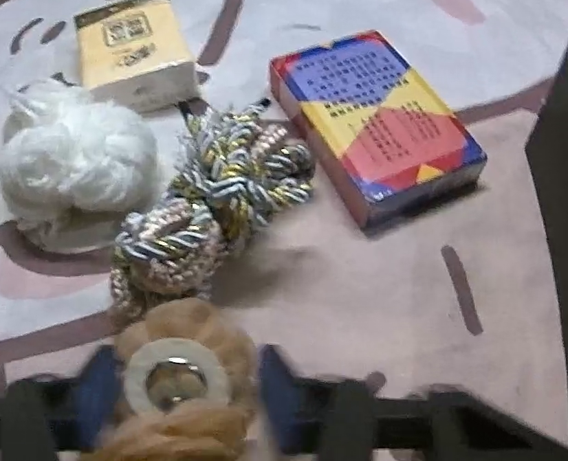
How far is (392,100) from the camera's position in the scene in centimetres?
21.1

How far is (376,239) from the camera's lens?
0.196 m

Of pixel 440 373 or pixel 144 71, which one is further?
pixel 144 71

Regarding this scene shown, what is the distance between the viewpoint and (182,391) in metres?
0.118

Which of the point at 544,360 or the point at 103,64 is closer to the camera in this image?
the point at 544,360

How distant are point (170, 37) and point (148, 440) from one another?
0.186 m

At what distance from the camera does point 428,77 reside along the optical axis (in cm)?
24.5

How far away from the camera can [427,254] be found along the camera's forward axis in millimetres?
192

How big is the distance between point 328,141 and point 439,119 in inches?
1.97

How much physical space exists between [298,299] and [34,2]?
0.925 ft

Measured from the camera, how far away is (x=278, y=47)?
0.256 meters

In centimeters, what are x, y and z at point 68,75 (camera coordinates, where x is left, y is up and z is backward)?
(11.6, 8.6, -25.4)

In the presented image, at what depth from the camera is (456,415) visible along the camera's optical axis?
0.266ft

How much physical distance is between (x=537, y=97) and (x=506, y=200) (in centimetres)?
7.5

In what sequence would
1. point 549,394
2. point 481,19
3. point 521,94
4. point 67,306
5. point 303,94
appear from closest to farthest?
point 549,394 < point 67,306 < point 303,94 < point 521,94 < point 481,19

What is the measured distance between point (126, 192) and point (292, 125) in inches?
3.30

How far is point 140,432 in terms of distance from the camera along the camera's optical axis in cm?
10.7

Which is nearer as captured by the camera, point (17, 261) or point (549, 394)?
point (549, 394)

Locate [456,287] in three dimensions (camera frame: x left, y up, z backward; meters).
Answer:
(-0.065, -0.021, -0.184)

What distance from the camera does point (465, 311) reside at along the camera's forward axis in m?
0.179

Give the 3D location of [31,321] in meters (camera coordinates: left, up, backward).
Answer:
(0.096, -0.035, -0.177)

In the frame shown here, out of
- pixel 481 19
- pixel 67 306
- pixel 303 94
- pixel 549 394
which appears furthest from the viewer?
pixel 481 19

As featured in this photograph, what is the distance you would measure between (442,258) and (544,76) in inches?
5.49
